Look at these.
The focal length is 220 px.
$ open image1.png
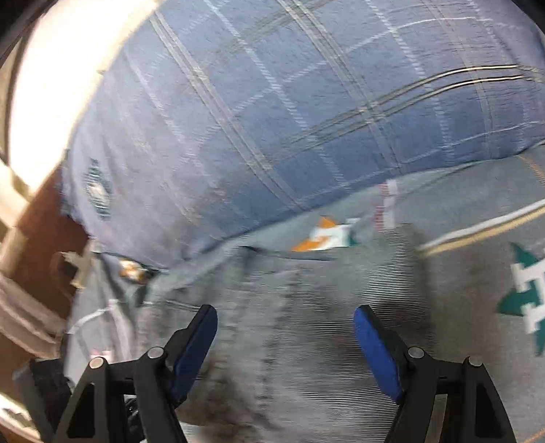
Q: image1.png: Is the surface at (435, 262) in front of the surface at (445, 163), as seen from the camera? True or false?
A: true
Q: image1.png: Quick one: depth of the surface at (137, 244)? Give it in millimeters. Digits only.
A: 478
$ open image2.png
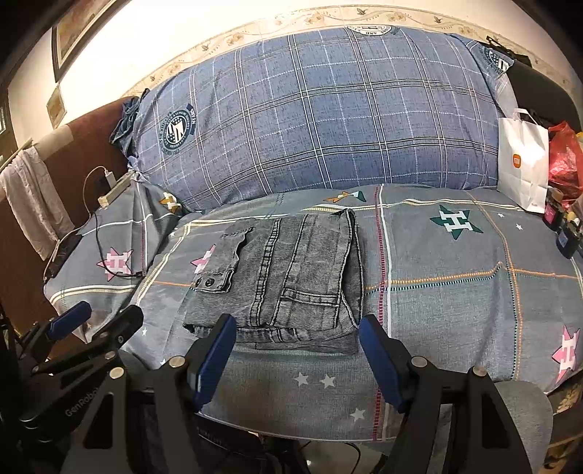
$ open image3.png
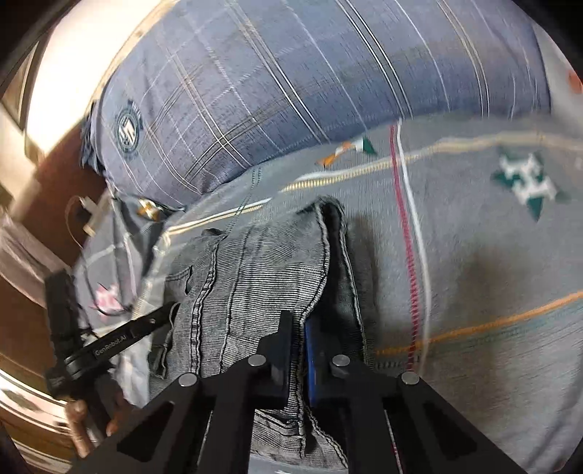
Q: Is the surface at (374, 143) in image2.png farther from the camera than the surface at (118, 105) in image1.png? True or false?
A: true
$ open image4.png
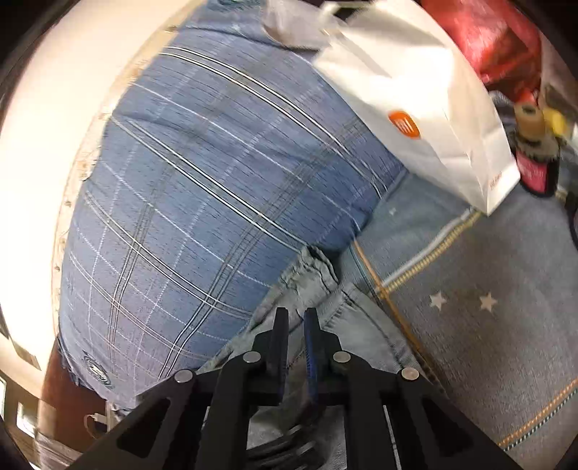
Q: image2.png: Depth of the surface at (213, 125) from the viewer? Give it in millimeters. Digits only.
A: 523
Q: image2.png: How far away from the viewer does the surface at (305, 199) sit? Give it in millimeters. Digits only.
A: 519
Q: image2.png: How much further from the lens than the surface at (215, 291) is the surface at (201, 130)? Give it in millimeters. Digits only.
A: 250
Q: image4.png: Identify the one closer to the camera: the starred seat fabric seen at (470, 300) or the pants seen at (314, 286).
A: starred seat fabric
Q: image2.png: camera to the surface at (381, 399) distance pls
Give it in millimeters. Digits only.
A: 198
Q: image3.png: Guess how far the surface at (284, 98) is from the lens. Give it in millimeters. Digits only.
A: 304
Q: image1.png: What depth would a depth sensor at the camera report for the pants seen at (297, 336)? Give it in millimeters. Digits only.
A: 191
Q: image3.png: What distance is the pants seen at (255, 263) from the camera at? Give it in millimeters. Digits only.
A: 152
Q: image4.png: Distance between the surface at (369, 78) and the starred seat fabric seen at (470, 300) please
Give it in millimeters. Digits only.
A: 222
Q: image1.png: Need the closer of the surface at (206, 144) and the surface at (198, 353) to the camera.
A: surface at (198, 353)
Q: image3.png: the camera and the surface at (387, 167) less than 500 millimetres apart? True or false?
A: true
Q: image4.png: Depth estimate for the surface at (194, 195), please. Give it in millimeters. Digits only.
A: 270
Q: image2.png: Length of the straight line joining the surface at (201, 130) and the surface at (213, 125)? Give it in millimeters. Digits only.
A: 41
